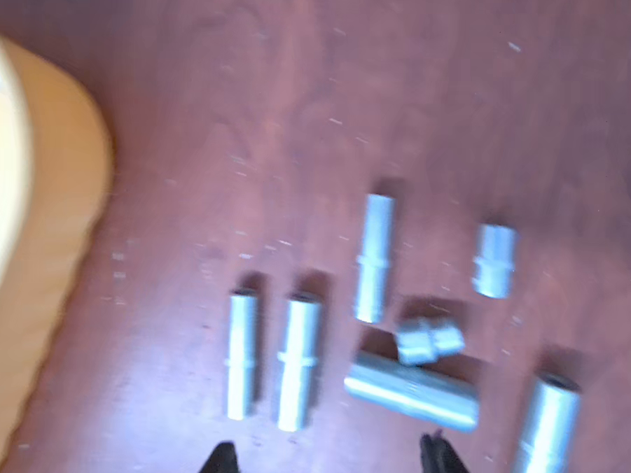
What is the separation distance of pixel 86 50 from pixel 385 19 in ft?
0.410

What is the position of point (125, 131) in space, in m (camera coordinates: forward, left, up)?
(0.199, 0.079, 0.041)

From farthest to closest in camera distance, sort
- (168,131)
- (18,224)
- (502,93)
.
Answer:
(168,131)
(502,93)
(18,224)

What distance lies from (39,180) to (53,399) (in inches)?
4.33

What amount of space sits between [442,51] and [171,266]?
0.135 metres

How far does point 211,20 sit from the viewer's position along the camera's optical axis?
18.8cm

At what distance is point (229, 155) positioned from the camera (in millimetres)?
192

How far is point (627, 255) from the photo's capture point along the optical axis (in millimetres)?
168

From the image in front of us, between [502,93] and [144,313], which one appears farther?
[144,313]

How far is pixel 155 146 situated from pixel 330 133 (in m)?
0.073

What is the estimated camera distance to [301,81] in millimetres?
184

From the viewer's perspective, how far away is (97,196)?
0.644 ft

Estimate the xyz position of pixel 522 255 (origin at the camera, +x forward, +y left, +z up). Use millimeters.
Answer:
(175, -78, -6)

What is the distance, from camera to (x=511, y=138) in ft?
0.562

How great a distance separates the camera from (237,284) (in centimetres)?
19.6

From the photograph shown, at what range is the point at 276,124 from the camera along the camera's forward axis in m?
0.187

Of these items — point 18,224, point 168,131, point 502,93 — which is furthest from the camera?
point 168,131

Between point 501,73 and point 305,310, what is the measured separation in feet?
0.362

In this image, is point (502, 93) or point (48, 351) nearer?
point (502, 93)

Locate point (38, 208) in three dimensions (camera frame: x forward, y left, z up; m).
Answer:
(0.155, 0.088, 0.009)

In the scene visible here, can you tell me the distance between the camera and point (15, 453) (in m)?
0.222

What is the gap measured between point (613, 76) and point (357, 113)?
0.094 meters
